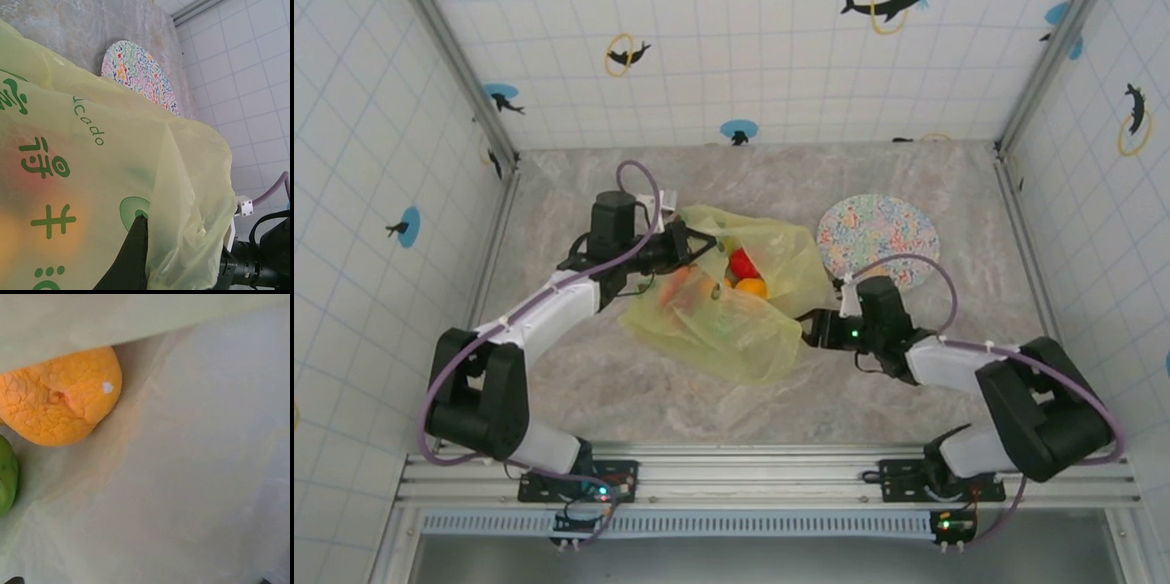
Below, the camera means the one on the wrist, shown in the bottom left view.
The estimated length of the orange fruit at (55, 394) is 2.4 inches.
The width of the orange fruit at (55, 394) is 1.7 inches.
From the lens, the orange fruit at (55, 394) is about 6.3 inches away.
